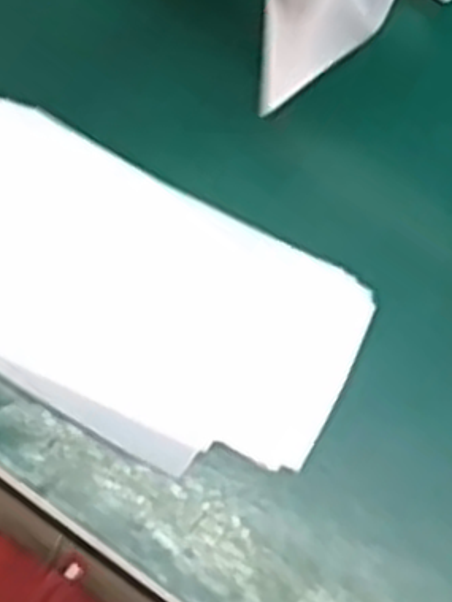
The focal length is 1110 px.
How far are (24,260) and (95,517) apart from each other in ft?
0.32

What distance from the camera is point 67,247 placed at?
1.367 ft

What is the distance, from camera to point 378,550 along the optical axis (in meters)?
0.41

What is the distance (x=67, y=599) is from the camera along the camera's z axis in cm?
40.9

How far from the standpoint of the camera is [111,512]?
0.41 m

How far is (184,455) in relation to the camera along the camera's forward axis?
40.6 centimetres

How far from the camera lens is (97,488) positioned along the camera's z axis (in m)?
0.41

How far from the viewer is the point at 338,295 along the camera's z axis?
1.388 ft

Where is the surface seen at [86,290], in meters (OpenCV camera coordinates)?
(-0.053, -0.004, 0.416)

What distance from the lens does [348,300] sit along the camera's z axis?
42.3cm

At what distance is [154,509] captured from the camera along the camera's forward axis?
40.6cm

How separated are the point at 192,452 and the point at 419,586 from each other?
9.3cm

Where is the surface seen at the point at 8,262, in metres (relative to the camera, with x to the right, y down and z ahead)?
(-0.081, -0.014, 0.410)

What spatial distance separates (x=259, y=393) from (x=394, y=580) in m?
0.08

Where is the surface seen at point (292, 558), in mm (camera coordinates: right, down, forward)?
(23, 91, 409)
